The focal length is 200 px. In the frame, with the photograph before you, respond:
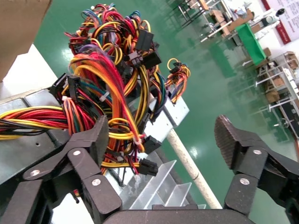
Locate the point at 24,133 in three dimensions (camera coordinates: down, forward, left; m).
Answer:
(0.020, 0.180, 0.112)

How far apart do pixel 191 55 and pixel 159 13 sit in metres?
0.822

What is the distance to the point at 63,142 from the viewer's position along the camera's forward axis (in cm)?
21.7

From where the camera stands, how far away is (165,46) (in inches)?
112.01

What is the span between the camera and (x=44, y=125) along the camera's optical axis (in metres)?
0.184

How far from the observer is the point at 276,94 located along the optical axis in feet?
18.981

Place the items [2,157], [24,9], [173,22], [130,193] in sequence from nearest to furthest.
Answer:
[2,157] → [24,9] → [130,193] → [173,22]

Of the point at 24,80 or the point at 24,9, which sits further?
the point at 24,80

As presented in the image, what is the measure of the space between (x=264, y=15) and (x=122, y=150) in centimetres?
658.4

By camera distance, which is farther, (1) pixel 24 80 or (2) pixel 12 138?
(1) pixel 24 80

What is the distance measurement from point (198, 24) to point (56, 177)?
460.2cm

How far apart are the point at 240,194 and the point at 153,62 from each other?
0.201m

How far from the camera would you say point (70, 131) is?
0.633 ft

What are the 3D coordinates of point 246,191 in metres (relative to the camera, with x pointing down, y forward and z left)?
(0.032, 0.080, -0.039)

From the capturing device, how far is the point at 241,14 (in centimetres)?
354.1

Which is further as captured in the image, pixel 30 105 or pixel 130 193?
pixel 130 193

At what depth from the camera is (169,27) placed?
10.354ft

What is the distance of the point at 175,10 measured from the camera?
3.581 meters

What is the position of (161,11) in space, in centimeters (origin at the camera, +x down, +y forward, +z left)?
(-156.0, 316.1, -19.0)

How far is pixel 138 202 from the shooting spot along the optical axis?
42.0 cm

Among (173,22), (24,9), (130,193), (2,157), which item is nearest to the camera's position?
(2,157)

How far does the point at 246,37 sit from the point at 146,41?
5.805m
